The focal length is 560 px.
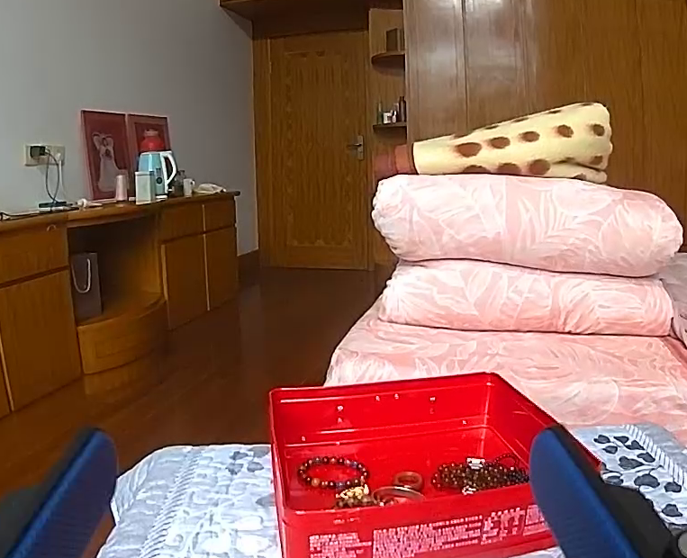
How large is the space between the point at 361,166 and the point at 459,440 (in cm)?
367.6

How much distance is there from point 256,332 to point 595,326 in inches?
72.54

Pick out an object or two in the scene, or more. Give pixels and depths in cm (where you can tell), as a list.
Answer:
- red tin (411, 486): 47.3 cm
- dark beaded bracelet (333, 472)

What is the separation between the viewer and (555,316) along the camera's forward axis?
3.478 feet

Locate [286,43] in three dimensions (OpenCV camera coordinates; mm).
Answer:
(-441, -1876, 4124)

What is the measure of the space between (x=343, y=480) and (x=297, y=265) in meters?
3.923

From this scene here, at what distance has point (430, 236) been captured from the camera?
110.2cm

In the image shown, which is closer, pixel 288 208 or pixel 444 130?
pixel 444 130

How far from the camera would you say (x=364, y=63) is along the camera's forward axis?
396.9cm

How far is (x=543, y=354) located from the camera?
0.987m

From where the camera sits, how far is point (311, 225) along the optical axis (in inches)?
169.47

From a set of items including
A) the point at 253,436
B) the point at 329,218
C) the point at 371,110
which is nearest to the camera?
the point at 253,436

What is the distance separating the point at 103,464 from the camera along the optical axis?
101 mm

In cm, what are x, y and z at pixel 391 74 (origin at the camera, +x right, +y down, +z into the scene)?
(34.6, -145.8, 375.7)

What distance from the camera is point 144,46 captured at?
2.844 m

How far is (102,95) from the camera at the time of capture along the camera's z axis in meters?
2.540

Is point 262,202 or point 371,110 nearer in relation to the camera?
point 371,110

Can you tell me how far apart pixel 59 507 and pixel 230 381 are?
2009mm
